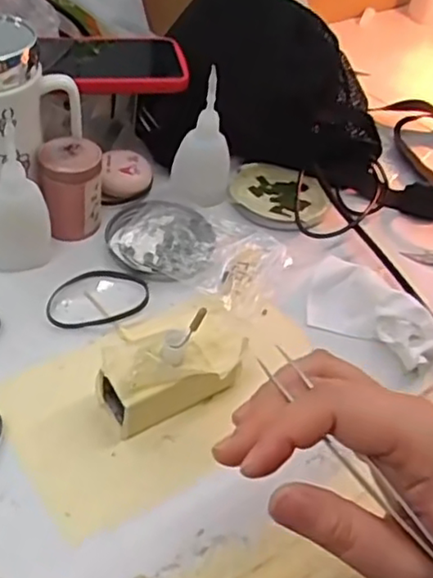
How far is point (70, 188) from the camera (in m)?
0.459
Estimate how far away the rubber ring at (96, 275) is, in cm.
44.0
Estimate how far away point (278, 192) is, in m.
0.529
